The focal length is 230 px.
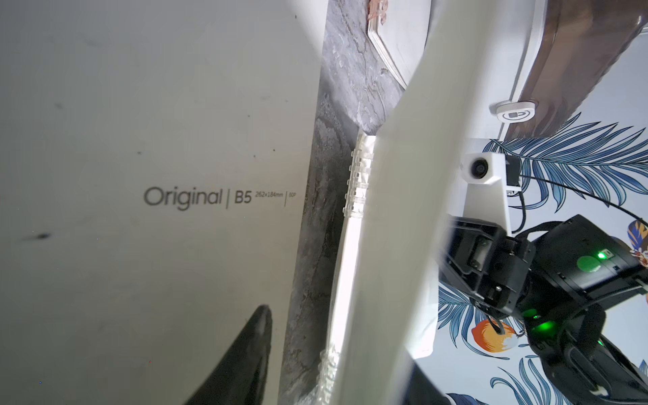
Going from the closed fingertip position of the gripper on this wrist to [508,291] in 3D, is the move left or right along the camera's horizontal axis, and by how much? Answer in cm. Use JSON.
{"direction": "right", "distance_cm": 18.2}

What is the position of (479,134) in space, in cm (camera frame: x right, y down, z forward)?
(37.0, -12.4, 52.5)

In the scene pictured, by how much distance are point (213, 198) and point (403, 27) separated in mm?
268

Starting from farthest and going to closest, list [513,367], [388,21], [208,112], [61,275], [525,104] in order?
1. [513,367]
2. [525,104]
3. [388,21]
4. [208,112]
5. [61,275]

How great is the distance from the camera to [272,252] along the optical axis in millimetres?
127

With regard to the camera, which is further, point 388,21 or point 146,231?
point 388,21

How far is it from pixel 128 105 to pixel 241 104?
1.60 inches

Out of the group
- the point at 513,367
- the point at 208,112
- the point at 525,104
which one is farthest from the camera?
the point at 513,367

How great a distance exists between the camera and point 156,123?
0.243 ft

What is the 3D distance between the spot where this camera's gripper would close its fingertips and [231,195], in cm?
6.3

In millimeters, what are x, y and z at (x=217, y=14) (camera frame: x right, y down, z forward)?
(-39, -63, 86)

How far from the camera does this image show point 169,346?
0.09 meters

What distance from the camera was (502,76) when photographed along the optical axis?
33.2 cm

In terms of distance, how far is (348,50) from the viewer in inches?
6.85

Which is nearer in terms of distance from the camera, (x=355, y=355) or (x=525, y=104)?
(x=355, y=355)

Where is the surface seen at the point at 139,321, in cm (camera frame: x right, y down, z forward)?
(-6.1, 4.1, 7.7)

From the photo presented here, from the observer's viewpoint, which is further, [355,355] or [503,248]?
[503,248]

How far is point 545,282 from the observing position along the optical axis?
248 millimetres

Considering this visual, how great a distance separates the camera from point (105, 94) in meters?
0.06

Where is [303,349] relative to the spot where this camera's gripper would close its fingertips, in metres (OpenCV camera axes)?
(-0.012, 0.061, 0.075)

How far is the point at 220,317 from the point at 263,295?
0.03 metres

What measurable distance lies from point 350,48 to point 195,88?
0.448 ft

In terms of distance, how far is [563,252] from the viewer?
0.766ft

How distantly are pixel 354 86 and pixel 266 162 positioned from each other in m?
0.12

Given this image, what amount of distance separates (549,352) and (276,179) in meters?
0.34

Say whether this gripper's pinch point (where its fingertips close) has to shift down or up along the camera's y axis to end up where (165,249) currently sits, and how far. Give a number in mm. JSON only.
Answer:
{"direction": "up", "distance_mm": 31}

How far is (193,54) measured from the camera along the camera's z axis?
8.1 cm
